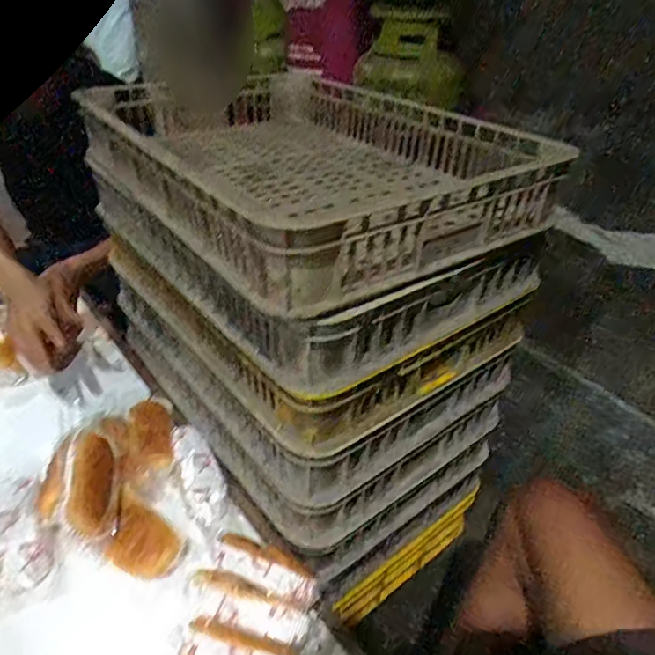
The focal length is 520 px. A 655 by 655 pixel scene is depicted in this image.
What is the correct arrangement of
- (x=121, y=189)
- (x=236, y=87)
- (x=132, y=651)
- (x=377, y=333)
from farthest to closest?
(x=236, y=87)
(x=121, y=189)
(x=132, y=651)
(x=377, y=333)

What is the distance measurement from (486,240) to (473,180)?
0.183 meters

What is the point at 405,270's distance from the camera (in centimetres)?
50.0

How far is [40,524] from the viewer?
65.2cm

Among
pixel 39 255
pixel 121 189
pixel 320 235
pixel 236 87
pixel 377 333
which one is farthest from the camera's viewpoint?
pixel 39 255

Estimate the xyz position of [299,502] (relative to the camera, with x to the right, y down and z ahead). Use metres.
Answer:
(-0.032, 0.204, 0.608)

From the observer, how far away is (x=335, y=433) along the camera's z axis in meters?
0.556

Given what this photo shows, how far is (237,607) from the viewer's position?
565 millimetres

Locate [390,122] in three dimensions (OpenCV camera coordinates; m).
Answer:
(0.094, -0.306, 0.779)

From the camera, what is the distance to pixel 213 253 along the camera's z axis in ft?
1.637

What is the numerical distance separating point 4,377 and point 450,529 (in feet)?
2.736

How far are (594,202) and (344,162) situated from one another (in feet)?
1.228

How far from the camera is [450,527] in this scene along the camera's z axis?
0.944 metres

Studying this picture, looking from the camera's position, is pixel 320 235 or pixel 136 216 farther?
pixel 136 216

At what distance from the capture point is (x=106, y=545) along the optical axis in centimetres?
62.3

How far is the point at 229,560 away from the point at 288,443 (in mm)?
170

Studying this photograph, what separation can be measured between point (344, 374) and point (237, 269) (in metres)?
0.145

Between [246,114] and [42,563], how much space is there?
2.572ft

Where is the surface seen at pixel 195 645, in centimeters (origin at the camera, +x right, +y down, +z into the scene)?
(-13.4, 32.3, 52.9)

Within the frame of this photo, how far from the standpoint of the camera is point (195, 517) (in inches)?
27.12

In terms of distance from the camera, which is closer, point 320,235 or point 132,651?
point 320,235

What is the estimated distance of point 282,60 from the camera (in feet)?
4.201

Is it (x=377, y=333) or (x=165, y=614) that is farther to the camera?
(x=165, y=614)
